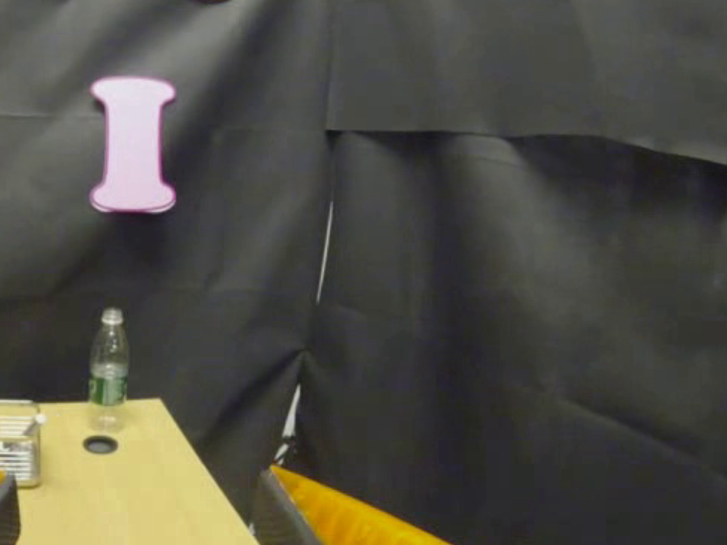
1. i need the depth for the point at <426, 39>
890 millimetres
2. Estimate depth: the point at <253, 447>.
1135 millimetres
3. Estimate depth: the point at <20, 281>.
691 millimetres
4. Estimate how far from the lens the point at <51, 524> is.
399 millimetres
